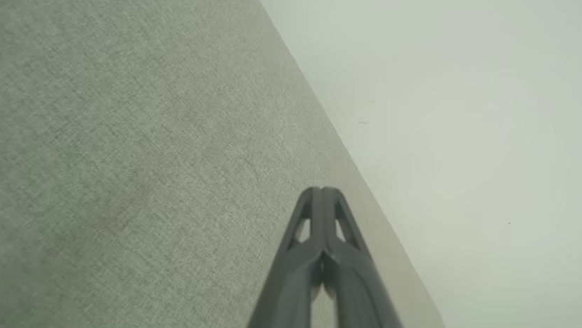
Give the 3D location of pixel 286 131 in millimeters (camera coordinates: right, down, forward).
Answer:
(-3, -30, 322)

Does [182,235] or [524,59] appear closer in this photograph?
[182,235]

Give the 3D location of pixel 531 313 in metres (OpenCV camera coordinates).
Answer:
(0.693, 0.430, 0.894)

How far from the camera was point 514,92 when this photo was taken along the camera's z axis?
59.3 centimetres

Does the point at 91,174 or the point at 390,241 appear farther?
the point at 390,241

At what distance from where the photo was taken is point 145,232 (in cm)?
16.2

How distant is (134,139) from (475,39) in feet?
1.905

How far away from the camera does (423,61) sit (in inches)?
23.36

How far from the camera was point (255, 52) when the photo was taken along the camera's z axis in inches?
13.17

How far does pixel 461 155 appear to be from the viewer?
2.213 feet

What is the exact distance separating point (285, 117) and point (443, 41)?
15.30 inches

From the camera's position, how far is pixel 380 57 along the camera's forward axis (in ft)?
1.975

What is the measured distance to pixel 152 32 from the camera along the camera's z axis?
21.2 cm

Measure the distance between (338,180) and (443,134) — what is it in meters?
0.365

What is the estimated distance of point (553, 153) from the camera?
63.9 centimetres

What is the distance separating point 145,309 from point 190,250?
0.120 ft

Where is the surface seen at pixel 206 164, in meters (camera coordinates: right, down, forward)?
(-0.051, 0.000, 0.210)

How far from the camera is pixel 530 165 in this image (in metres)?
0.660

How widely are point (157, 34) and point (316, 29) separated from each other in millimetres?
430

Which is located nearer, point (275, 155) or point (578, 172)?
point (275, 155)

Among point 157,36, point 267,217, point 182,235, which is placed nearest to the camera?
point 182,235

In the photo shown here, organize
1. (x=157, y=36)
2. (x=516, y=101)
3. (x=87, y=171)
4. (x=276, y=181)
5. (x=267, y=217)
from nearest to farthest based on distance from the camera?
(x=87, y=171) → (x=157, y=36) → (x=267, y=217) → (x=276, y=181) → (x=516, y=101)

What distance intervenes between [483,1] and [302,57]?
1.000 feet
